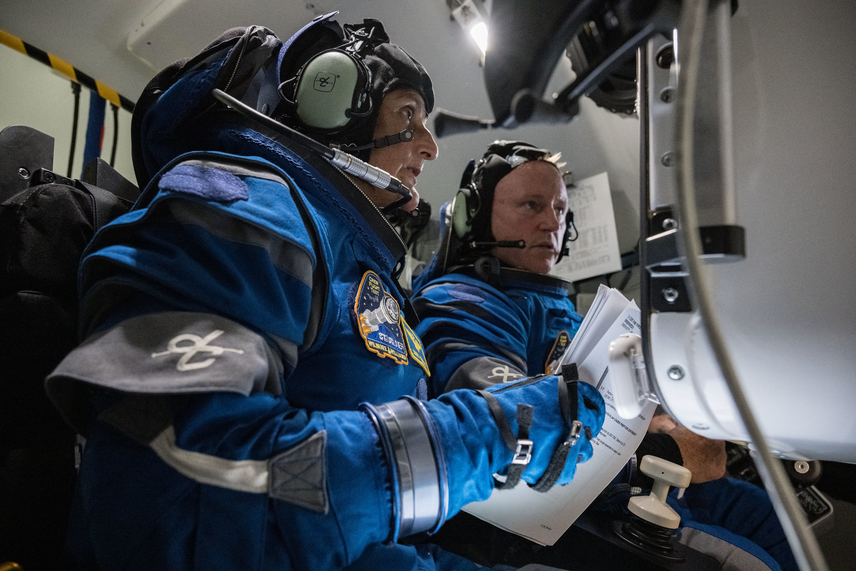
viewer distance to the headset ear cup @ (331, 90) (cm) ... 58.5
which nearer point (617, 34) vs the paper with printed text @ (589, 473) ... point (617, 34)
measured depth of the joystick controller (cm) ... 53.7
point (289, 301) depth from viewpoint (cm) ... 41.9
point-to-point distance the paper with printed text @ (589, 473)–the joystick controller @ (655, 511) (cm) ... 7.1
